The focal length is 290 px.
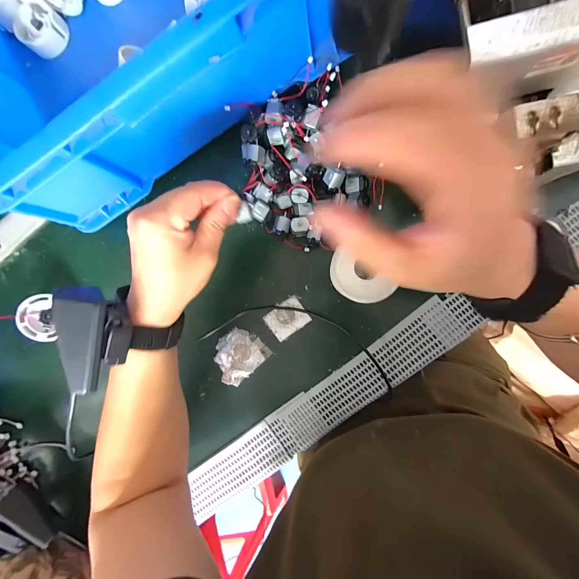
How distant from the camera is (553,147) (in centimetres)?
22.2

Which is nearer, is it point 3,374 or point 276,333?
point 276,333

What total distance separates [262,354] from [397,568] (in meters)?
0.216

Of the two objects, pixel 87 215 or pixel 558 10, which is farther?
pixel 87 215

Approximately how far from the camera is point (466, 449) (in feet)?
0.692

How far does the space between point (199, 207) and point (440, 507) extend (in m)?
0.254

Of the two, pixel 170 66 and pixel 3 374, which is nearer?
pixel 170 66

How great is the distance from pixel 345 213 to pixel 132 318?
0.175 meters

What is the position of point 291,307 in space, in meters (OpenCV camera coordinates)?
(0.003, 0.020, 0.336)

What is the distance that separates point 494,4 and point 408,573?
40.6 centimetres

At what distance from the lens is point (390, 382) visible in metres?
0.320

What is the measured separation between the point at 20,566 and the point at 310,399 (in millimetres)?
352

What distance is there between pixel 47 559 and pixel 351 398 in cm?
37.8

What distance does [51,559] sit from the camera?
1.049 feet

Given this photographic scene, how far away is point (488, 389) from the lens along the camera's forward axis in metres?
0.362

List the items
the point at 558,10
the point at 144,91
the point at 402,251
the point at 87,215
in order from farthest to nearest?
the point at 87,215, the point at 144,91, the point at 558,10, the point at 402,251

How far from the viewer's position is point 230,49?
0.705 feet

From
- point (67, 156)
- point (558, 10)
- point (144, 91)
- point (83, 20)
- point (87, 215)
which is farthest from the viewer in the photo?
point (83, 20)

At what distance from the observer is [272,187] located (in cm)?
31.8

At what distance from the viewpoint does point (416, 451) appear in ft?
0.736

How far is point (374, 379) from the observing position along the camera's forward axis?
324 mm

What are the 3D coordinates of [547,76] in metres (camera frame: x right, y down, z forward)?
(0.187, -0.154, 0.210)

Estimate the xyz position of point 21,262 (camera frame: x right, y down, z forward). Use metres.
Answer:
(-0.346, -0.035, 0.374)
